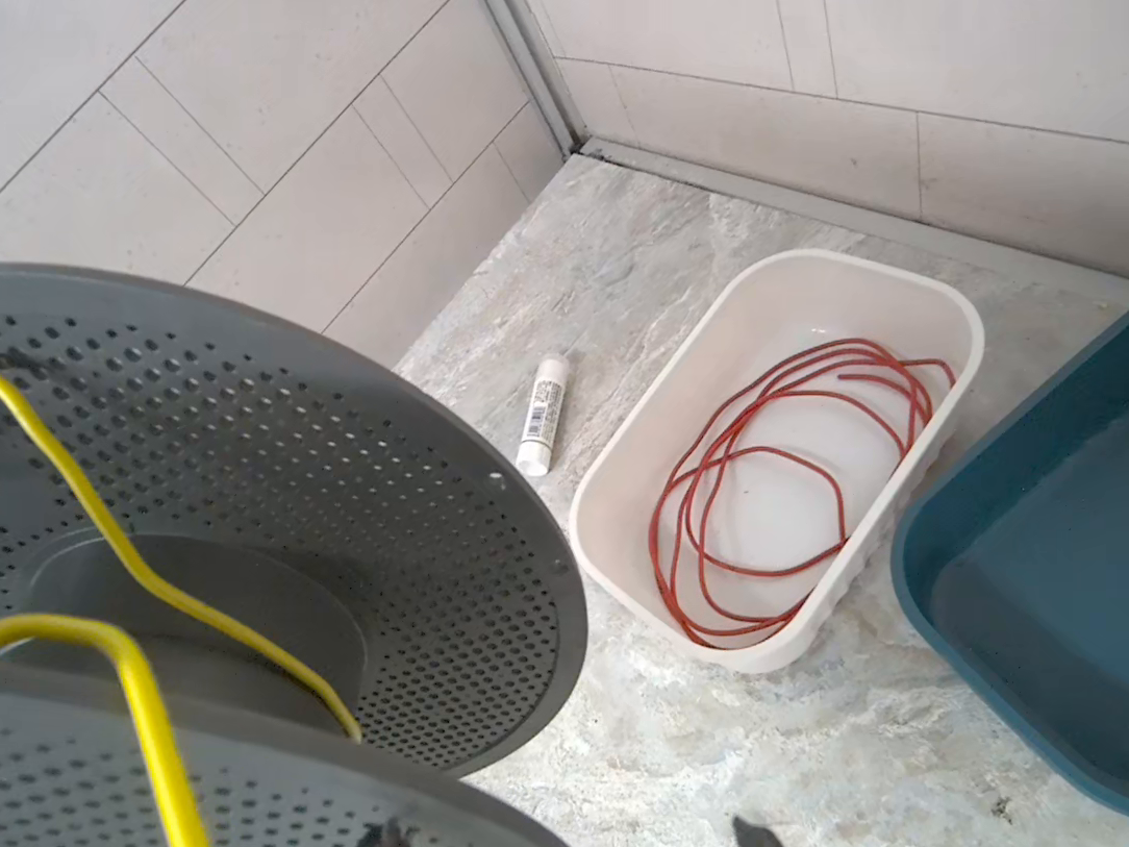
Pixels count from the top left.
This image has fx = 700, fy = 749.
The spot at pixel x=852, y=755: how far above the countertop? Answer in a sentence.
It's 0.0 centimeters up.
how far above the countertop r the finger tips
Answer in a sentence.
I'd estimate 31.5 centimeters.
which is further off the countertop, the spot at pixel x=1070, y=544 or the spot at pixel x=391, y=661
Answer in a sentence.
It's the spot at pixel x=391, y=661.
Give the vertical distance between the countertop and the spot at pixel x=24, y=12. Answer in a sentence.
It's 34.9 centimeters up.
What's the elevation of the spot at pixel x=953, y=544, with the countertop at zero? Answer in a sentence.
Its height is 1.8 centimeters.
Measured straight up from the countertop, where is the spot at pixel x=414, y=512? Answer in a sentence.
Its height is 31.0 centimeters.
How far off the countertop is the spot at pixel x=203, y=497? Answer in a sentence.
It's 33.3 centimeters up.
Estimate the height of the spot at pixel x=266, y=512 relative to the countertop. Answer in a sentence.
It's 32.4 centimeters up.
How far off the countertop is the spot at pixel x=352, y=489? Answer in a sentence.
Its height is 32.1 centimeters.
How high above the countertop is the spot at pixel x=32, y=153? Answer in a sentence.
Its height is 29.5 centimeters.
